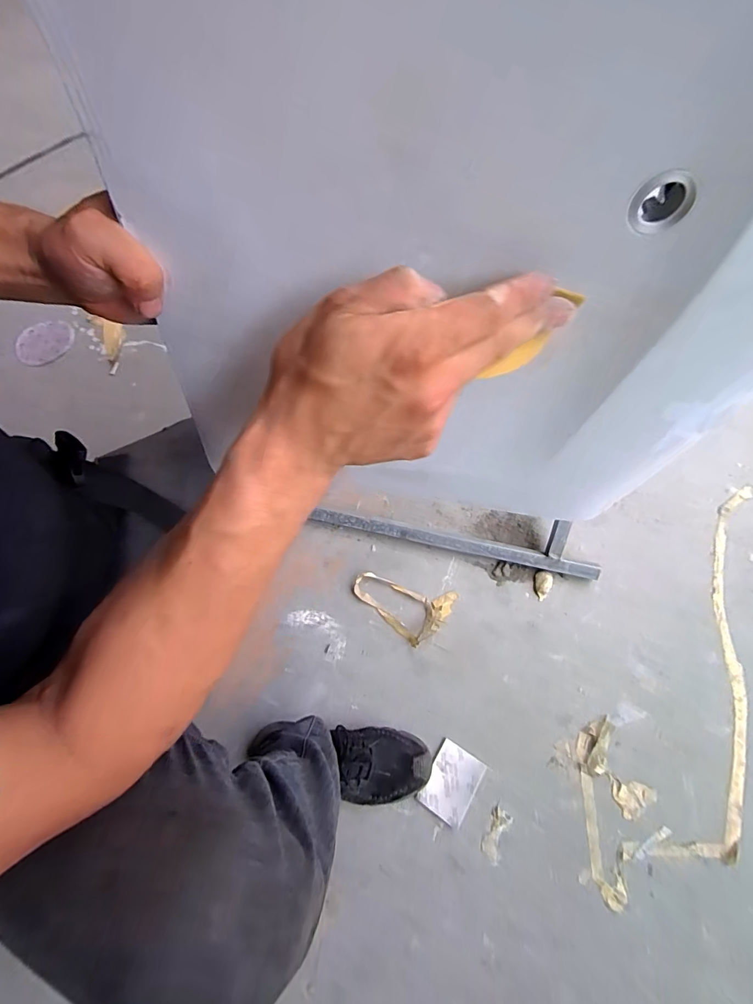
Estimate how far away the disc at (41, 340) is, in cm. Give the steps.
Opposite edges: (15, 343), (73, 343)
Real size ≈ 14.7 cm
Apparent size = 73 - 15 = 58 px
Focal length ≈ 430 px
Depth = focal length · real size / apparent size = 430 · 14.7 / 58 = 109.0 cm
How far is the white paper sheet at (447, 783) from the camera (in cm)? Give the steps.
Opposite edges: (466, 750), (434, 815)
Real size ≈ 11.4 cm
Apparent size = √((466 - 434)² + (815 - 750)²) = 72 px
Depth = focal length · real size / apparent size = 430 · 11.4 / 72 = 68.1 cm
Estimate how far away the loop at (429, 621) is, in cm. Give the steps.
Opposite edges: (351, 590), (450, 614)
Real size ≈ 18.7 cm
Apparent size = √((450 - 351)² + (614 - 590)²) = 102 px
Depth = focal length · real size / apparent size = 430 · 18.7 / 102 = 78.8 cm
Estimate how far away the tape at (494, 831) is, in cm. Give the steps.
Opposite edges: (504, 809), (487, 858)
Real size ≈ 7.9 cm
Apparent size = √((504 - 487)² + (858 - 809)²) = 52 px
Depth = focal length · real size / apparent size = 430 · 7.9 / 52 = 65.3 cm
